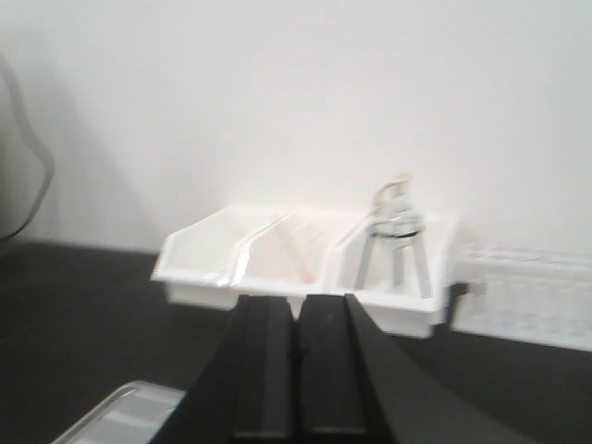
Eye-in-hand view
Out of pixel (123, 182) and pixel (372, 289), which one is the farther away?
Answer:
Pixel (123, 182).
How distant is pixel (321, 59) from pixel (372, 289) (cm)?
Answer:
About 41.3 cm.
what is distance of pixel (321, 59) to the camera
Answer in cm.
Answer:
About 81.8 cm.
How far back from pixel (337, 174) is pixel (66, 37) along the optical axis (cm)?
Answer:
About 17.6 cm.
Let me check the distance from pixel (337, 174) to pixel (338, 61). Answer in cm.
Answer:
About 20.1 cm.
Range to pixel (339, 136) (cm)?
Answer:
About 83.9 cm.
